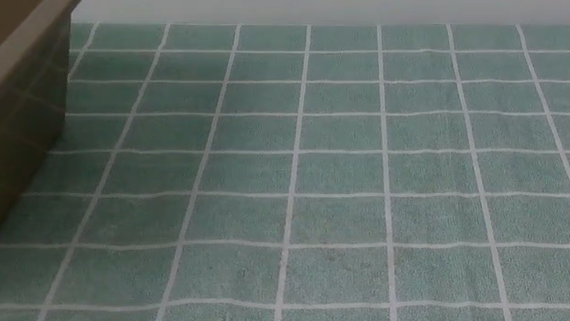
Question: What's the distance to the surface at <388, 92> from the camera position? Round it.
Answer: 19 inches.

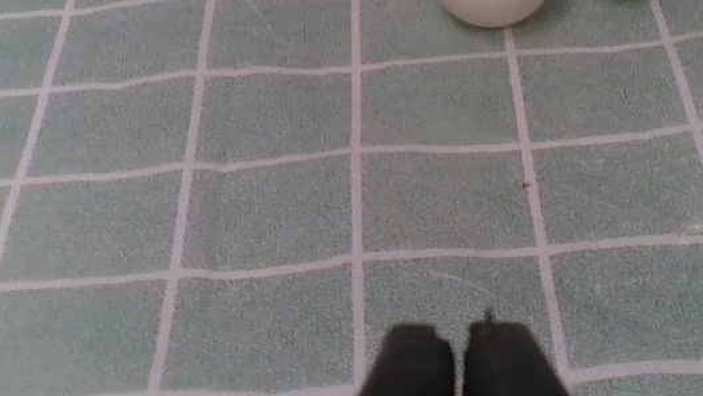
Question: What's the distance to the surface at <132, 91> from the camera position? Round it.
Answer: 14 inches.

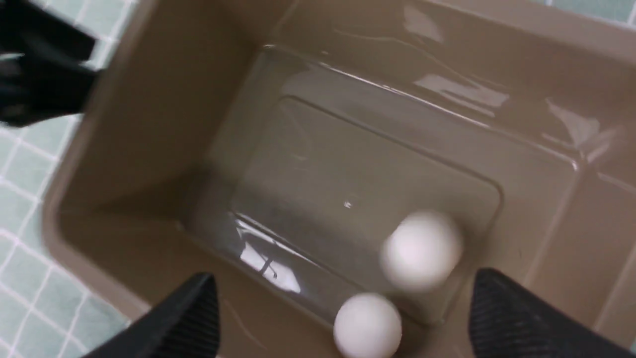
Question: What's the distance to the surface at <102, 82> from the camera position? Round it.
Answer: 10 inches.

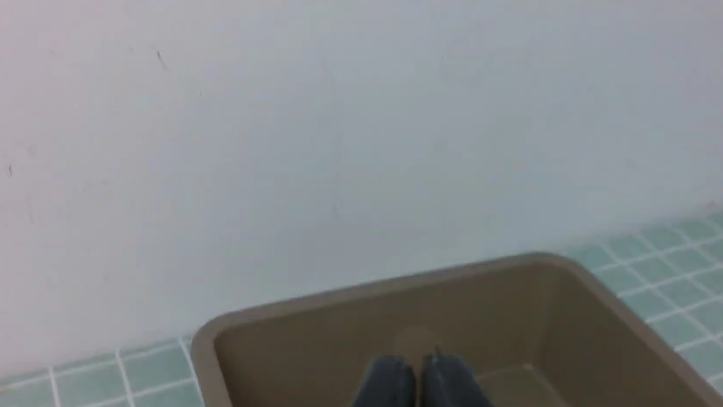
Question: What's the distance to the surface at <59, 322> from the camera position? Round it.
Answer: 23 inches.

